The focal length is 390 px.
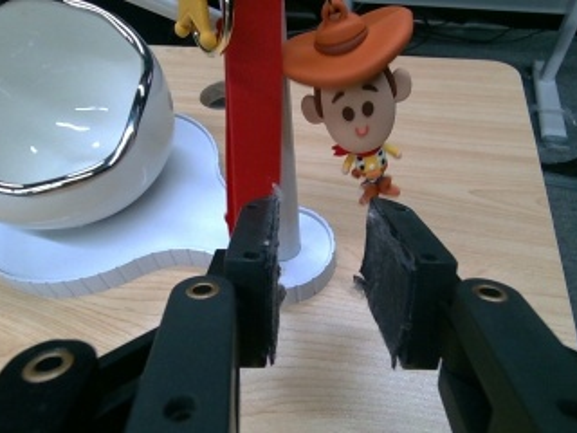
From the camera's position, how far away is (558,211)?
1019mm

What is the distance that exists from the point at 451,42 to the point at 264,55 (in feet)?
5.973

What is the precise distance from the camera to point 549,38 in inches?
63.70

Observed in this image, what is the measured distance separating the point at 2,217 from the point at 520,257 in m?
0.276

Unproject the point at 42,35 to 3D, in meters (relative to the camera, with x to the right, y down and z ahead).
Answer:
(-0.143, -0.105, 0.226)

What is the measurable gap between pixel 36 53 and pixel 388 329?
0.855ft

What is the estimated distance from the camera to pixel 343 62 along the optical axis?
0.445 feet

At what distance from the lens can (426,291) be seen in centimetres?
7.6

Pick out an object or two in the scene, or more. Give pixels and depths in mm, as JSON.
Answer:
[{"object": "cowboy keychain", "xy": [357, 100], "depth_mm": 145}]

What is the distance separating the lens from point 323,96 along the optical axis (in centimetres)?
14.7

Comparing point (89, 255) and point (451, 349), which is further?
point (89, 255)

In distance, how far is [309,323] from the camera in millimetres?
201

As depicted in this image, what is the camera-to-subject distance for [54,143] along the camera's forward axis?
255 millimetres

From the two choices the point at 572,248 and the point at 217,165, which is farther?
the point at 572,248

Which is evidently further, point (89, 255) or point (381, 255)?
point (89, 255)

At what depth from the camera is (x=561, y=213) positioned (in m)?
1.013

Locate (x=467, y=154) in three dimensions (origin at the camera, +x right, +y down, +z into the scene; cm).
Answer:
(12.7, -4.4, 27.5)

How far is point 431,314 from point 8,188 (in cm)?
19.4
